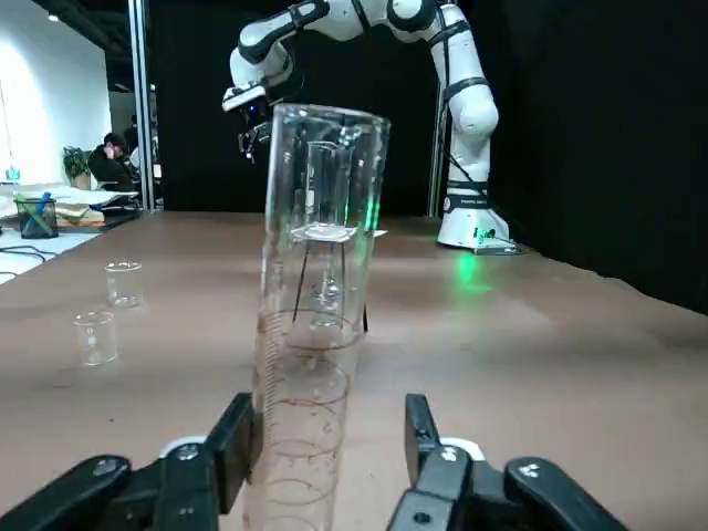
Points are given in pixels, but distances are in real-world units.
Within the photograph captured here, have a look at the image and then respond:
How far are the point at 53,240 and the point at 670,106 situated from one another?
1.41 metres

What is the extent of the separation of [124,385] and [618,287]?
894 mm

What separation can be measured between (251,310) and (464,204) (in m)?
0.73

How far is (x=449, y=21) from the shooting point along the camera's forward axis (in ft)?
3.43

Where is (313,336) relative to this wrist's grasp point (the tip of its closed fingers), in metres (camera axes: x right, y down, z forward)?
(-0.004, -0.032, -0.034)

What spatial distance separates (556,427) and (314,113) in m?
0.39

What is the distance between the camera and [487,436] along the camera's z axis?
37.5 cm

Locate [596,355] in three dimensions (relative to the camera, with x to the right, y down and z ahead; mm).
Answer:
(309, 108, 546)

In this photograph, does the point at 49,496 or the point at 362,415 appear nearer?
the point at 49,496

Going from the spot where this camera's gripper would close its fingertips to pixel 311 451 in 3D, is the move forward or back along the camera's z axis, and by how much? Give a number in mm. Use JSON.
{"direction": "back", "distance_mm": 23}

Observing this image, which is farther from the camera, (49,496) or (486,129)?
(486,129)

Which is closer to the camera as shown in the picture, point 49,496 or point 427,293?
point 49,496

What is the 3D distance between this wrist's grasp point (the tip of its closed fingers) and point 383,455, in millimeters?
216

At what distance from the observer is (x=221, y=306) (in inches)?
26.03

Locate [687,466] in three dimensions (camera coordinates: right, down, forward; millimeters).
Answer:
(270, 159, 348)

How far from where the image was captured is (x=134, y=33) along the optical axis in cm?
146.2

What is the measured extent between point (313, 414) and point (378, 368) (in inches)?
14.55

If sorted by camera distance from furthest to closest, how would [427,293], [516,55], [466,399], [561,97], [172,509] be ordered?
[516,55] > [561,97] > [427,293] > [466,399] > [172,509]

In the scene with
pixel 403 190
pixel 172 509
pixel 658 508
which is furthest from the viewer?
pixel 403 190

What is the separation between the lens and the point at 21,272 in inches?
31.35

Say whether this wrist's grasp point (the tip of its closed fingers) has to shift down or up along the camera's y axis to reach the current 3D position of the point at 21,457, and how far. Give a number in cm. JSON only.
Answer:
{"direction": "down", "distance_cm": 9.0}

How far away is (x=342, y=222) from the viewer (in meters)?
0.12

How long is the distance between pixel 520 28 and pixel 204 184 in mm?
1204

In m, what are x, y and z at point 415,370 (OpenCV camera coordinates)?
(0.068, 0.113, 0.491)

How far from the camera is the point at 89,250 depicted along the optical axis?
0.98 metres

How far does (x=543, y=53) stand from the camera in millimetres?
1156

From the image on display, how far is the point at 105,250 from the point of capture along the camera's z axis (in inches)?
38.72
